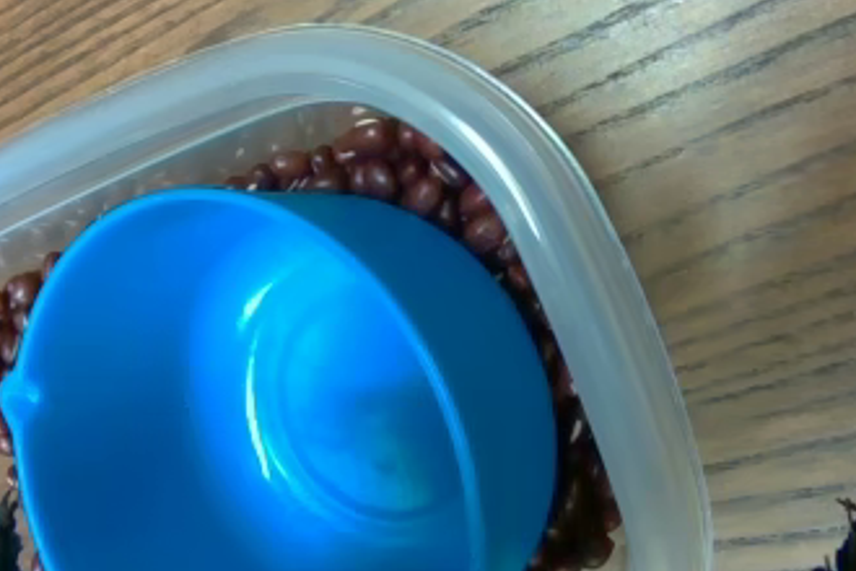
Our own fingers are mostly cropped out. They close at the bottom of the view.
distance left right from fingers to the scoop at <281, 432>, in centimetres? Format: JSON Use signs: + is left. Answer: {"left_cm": 3.1}
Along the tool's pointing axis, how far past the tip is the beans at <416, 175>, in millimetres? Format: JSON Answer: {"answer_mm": 58}
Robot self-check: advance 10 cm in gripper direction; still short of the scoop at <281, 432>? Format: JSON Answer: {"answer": false}
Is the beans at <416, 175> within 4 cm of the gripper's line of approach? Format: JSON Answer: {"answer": true}
